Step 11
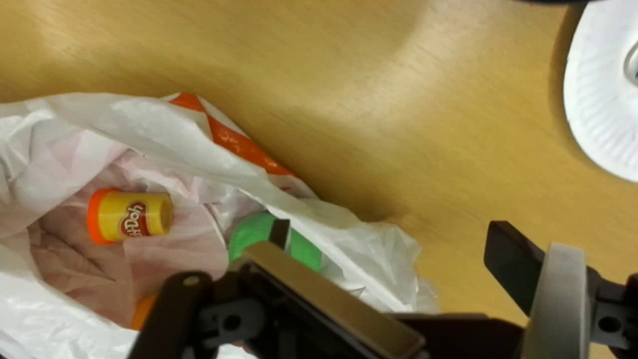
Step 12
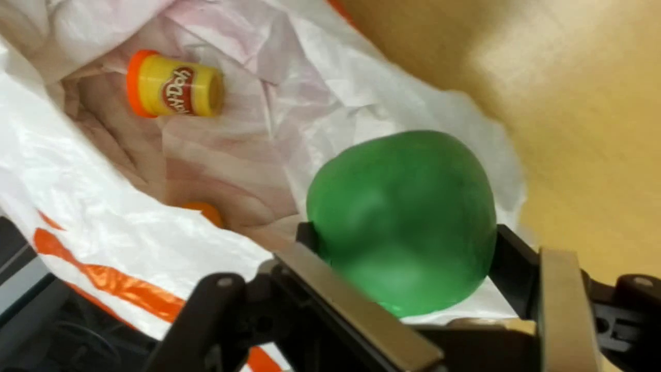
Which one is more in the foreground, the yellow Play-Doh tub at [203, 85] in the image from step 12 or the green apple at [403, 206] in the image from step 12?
The green apple is closest.
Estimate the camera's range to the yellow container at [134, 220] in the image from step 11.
Somewhere near 12.4 inches.
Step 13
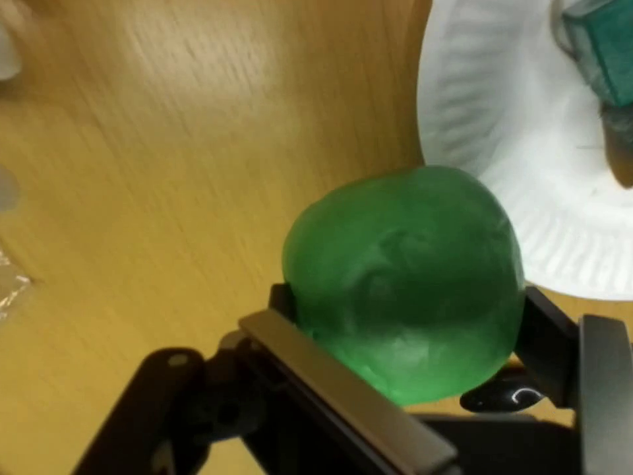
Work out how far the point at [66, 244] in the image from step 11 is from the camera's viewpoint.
Roughly 15.0 inches.
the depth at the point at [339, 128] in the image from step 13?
About 8.4 inches.
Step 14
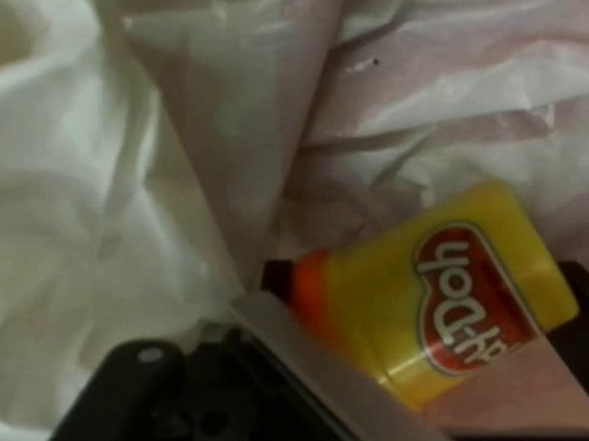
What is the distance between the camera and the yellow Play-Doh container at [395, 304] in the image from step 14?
Close to 5.5 inches.
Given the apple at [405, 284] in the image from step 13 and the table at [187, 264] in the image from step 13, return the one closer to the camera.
Should be the apple.
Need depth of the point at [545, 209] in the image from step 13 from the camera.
That's 8.9 inches.
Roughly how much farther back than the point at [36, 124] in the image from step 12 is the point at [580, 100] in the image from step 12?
It's 1.8 inches deeper.
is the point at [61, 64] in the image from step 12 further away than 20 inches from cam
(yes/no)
no
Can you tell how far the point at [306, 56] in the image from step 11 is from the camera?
10.4 inches.
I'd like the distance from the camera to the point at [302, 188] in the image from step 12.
That's 12.4 inches.
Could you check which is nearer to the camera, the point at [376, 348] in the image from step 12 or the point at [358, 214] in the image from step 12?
Pretty sure it's the point at [376, 348] in the image from step 12.
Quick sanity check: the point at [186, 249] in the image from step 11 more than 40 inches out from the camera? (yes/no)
no
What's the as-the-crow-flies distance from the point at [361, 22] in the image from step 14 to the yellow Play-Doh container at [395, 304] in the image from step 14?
About 2.5 inches, straight-line.
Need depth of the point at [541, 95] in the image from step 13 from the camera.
It's roughly 7.9 inches from the lens.
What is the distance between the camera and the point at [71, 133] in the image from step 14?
5.3 inches.
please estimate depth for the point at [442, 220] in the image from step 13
That's 5.4 inches.
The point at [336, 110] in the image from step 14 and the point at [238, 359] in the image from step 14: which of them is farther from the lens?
The point at [336, 110] in the image from step 14 is the farther one.
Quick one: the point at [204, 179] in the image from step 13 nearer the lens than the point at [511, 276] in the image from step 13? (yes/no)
no
